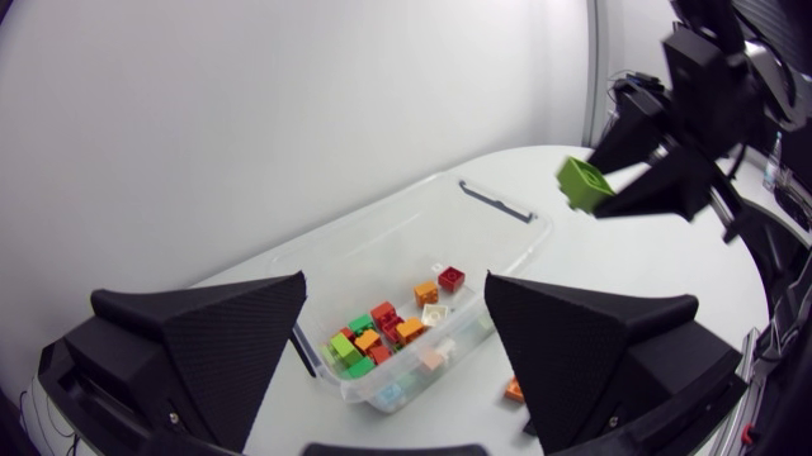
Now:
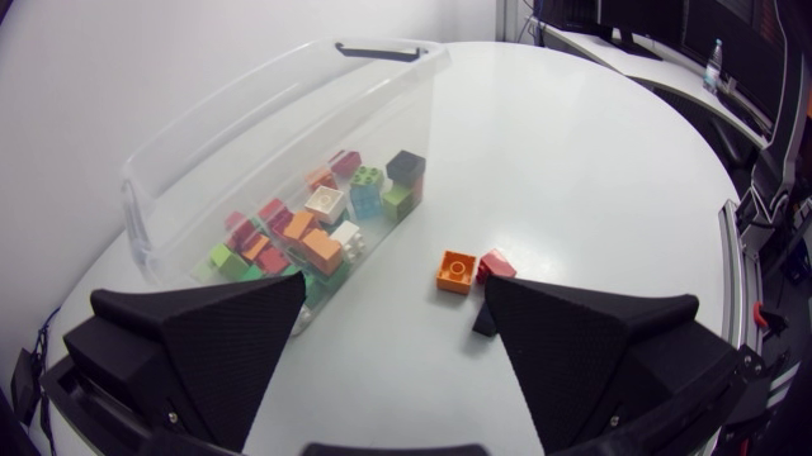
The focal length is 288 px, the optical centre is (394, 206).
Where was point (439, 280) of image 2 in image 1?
[506, 391]
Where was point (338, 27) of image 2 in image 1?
[445, 125]
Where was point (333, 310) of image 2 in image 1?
[421, 400]
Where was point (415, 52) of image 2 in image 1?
[528, 215]
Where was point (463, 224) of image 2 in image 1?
hidden
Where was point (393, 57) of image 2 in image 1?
[509, 212]
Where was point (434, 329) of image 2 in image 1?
[494, 425]
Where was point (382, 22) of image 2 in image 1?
[484, 121]
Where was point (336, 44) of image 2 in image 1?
[460, 182]
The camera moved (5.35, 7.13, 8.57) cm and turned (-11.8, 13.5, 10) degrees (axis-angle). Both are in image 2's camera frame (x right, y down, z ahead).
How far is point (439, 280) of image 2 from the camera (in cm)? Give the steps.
In image 1: (506, 391)
Lens distortion: too large to triangulate
Depth ~ 25.0 cm
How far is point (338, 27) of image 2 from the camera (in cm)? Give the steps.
In image 1: (445, 125)
Lens distortion: too large to triangulate
Depth ~ 60.2 cm
